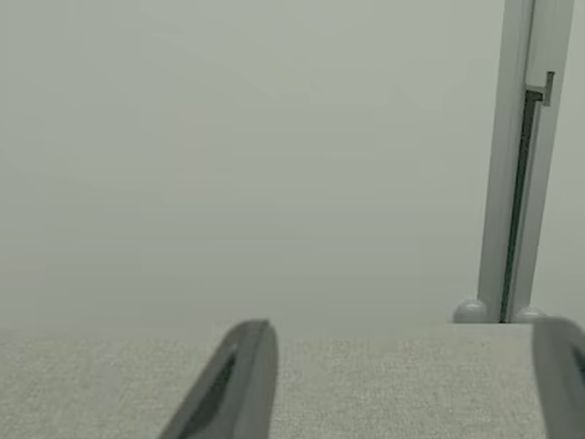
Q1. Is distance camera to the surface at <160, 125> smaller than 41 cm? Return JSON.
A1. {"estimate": false}

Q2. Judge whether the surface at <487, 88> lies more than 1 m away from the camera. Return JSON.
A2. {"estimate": false}

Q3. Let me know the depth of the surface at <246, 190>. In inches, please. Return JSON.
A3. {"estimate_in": 31.2}

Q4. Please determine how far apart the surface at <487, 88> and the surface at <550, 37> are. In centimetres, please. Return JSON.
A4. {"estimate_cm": 8.0}

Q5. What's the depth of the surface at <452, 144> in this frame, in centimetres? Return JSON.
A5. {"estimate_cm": 76.1}

